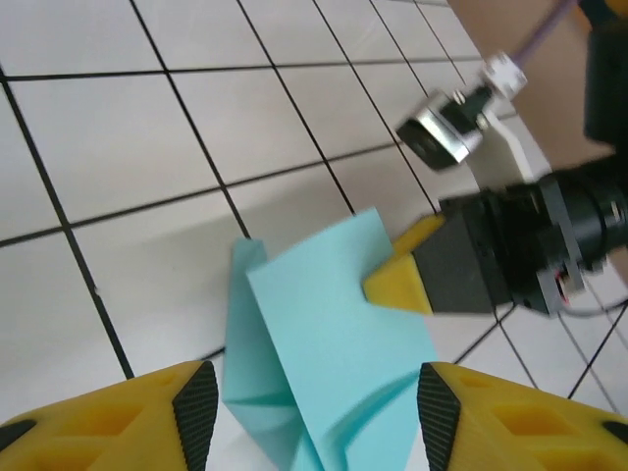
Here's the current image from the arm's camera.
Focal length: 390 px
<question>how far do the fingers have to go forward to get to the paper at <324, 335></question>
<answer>96 mm</answer>
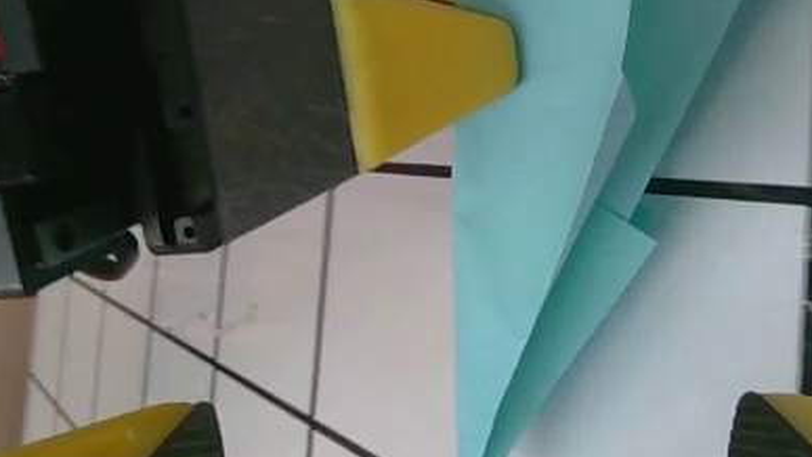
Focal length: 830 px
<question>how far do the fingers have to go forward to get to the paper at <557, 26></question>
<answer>91 mm</answer>
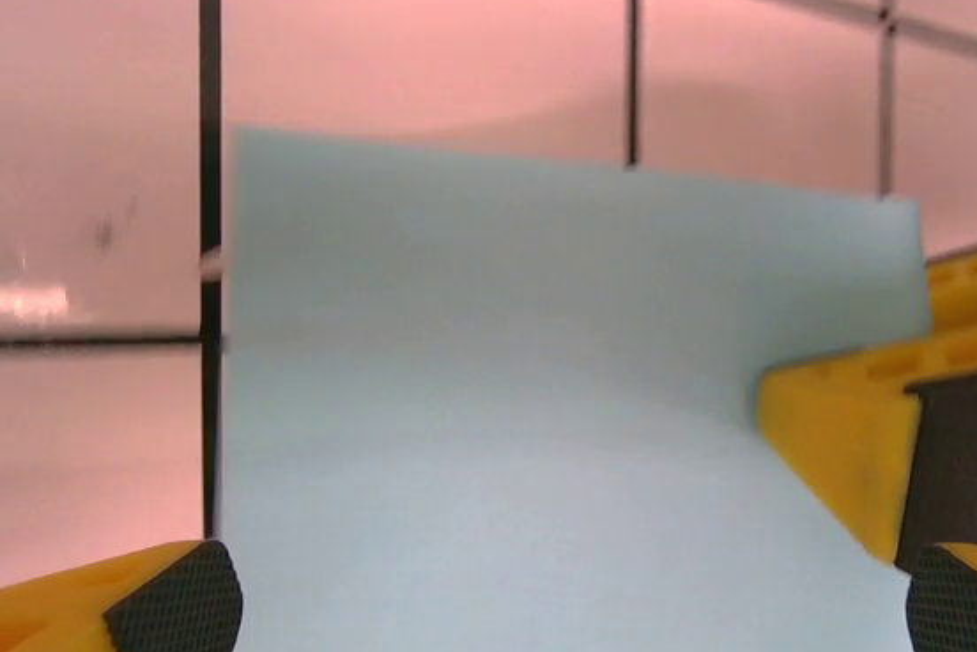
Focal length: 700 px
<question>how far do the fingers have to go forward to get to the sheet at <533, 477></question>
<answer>67 mm</answer>
